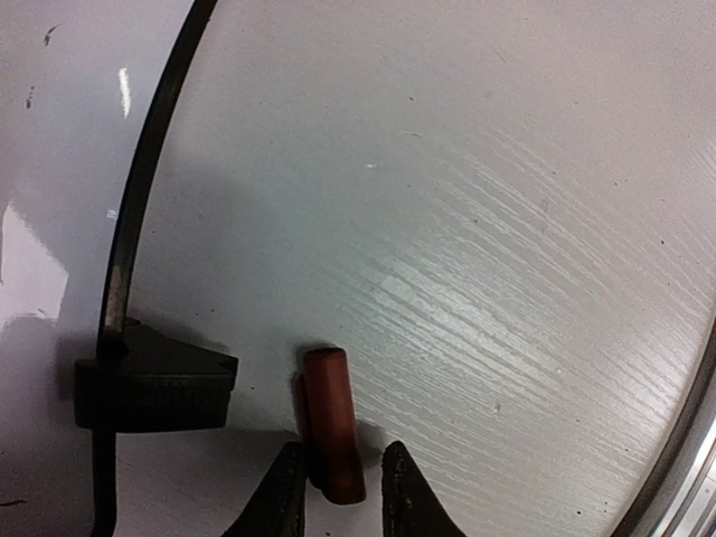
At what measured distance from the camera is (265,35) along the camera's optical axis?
99mm

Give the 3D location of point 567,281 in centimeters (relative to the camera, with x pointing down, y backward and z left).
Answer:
(0.6, -10.5, -6.8)

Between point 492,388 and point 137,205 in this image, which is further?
point 492,388

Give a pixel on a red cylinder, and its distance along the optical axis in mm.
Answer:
(331, 408), 90 mm

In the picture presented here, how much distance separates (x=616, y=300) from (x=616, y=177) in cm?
4.3

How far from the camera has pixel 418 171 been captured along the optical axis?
102 mm

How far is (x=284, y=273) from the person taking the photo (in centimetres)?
9.7

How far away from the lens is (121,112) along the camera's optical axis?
0.210 feet

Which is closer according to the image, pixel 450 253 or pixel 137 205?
pixel 137 205

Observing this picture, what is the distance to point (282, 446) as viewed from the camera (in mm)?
95

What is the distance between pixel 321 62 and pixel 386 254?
5.9 cm

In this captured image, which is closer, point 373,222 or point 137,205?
point 137,205

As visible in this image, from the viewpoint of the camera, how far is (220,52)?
0.098 m

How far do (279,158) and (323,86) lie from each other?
0.025 m

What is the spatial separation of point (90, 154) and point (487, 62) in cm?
11.4

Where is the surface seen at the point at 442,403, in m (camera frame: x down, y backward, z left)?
(0.040, -0.099, -0.026)

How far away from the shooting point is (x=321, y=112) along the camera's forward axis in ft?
0.328

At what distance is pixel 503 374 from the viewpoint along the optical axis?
0.333 feet
